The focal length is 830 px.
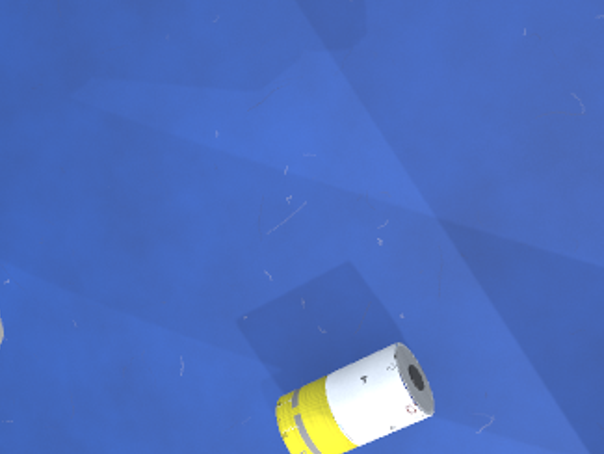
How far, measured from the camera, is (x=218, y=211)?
0.385m

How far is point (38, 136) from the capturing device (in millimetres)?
401

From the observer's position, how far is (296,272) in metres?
0.382

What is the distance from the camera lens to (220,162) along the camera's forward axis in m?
0.380

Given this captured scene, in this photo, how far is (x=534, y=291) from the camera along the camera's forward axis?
356 millimetres

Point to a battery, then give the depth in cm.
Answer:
(354, 406), 35.3 cm
